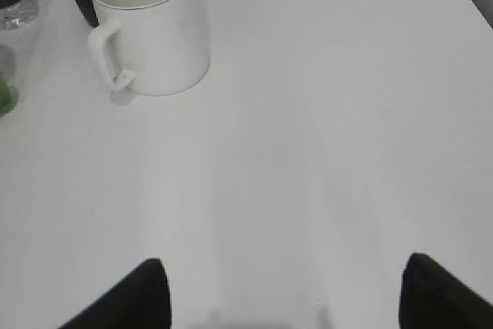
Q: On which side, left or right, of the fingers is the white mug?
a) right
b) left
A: b
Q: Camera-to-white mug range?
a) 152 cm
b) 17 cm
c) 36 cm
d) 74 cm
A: c
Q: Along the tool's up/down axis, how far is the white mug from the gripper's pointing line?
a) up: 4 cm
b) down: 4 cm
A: a
